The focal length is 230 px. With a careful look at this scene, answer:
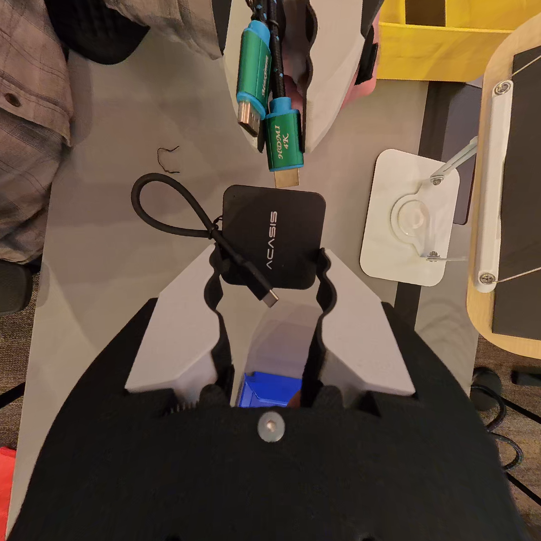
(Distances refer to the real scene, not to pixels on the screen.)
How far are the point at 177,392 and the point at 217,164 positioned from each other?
368 mm

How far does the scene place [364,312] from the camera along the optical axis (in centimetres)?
8.5

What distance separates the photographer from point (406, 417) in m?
0.055

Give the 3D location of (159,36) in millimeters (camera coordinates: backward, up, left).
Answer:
(-344, 355, 168)

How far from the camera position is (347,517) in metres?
0.038

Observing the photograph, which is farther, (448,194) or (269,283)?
(448,194)

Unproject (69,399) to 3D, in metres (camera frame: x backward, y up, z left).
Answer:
(-0.058, -0.033, 0.051)

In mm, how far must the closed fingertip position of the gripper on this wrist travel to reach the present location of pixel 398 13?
537

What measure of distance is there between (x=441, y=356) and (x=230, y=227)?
49.4 cm

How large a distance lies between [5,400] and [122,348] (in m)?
0.789

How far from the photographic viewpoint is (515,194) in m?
0.229

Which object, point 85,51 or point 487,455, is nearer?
point 487,455

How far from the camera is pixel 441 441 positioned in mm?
51

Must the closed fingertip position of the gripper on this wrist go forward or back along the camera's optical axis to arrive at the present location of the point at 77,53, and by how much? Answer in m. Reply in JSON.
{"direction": "forward", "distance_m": 0.178}

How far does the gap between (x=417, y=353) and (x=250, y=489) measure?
0.059 m

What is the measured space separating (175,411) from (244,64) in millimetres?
132

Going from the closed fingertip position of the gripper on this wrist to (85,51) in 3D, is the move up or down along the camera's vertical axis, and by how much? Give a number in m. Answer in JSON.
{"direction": "up", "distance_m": 0.295}

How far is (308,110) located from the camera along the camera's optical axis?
0.113m

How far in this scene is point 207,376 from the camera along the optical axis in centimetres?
6.8

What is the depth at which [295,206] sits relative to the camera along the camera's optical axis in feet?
0.447

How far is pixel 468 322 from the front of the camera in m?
0.435

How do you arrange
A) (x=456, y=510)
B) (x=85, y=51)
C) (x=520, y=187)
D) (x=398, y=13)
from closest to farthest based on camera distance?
(x=456, y=510) → (x=520, y=187) → (x=85, y=51) → (x=398, y=13)

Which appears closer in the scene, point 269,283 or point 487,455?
point 487,455

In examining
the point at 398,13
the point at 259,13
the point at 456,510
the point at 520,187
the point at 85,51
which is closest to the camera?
the point at 456,510

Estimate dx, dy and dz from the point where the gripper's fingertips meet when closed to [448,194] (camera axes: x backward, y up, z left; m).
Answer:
(-0.263, 0.123, -0.325)

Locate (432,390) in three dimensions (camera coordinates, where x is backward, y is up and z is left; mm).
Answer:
(-61, -32, -43)

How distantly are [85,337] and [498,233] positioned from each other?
0.541m
